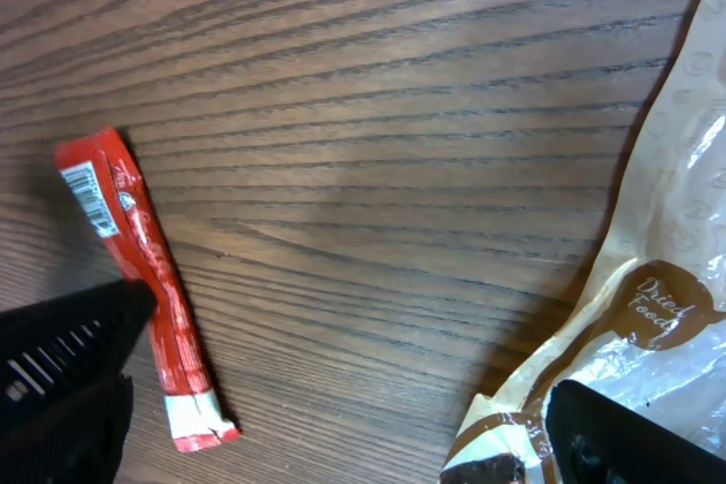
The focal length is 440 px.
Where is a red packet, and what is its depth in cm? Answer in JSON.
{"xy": [96, 163], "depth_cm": 18.4}
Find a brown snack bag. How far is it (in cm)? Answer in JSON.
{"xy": [663, 342], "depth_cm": 10.9}
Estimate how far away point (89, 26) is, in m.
0.176
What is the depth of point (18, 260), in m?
0.246
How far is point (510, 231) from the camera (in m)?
0.138
